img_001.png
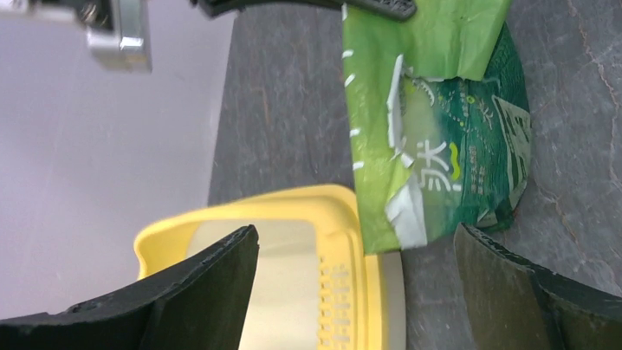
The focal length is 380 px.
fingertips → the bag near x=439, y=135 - 0.10 m.
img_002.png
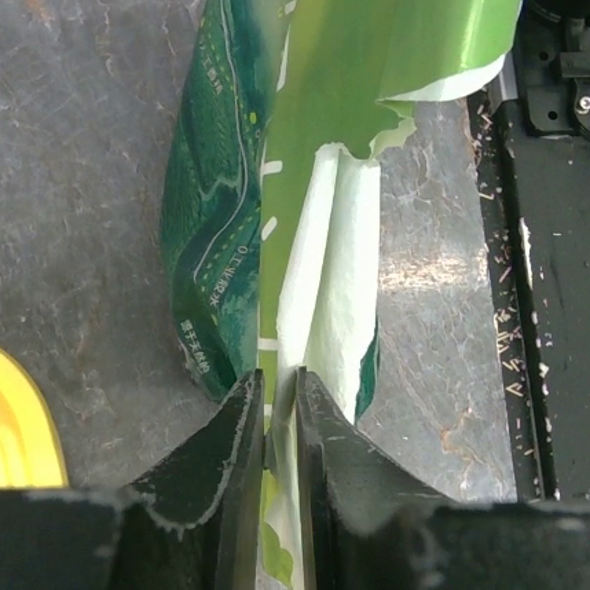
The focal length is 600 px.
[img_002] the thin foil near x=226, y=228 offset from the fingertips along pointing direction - 0.09 m.
